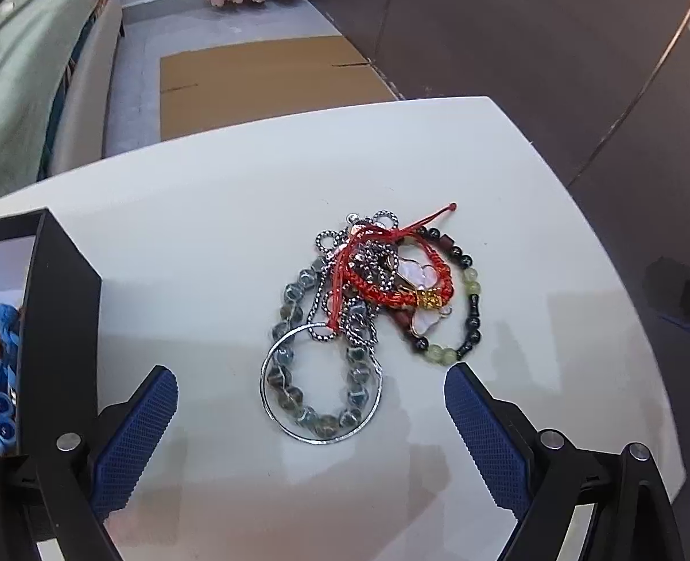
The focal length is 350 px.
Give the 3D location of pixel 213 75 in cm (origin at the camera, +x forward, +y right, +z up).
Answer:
(89.7, -39.0, 63.0)

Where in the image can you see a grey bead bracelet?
[321,391]

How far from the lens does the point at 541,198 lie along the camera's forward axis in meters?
0.218

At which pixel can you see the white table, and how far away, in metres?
(206, 225), 0.168 metres

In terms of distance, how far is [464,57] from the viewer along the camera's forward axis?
26.40 inches

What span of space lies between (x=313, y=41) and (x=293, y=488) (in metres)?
1.332

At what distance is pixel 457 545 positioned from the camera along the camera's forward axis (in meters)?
0.121

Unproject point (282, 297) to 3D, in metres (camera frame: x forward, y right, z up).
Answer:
(0.159, -0.028, -0.008)

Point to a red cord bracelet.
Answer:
(395, 277)

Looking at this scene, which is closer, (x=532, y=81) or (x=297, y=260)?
(x=297, y=260)

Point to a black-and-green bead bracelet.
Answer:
(467, 328)

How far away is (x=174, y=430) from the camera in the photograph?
12.5 centimetres

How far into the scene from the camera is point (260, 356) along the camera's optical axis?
5.74 inches

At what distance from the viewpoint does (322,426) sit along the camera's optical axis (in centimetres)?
13.8

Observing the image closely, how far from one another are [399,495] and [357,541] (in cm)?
2.7

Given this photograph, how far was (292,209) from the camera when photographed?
18.1 cm

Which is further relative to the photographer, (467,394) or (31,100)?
(31,100)

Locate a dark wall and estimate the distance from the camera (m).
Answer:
[539, 18], 0.447 m

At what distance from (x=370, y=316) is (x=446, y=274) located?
0.154 ft

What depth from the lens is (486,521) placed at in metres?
0.127

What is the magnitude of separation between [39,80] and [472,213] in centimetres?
55.1

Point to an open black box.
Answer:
(62, 305)
